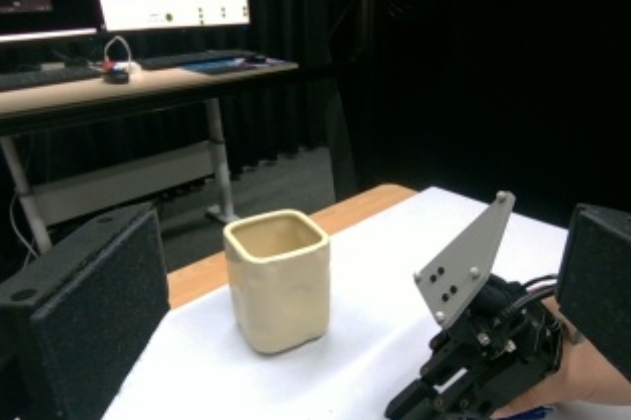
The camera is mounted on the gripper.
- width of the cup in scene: 0.092 m
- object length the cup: 0.130 m
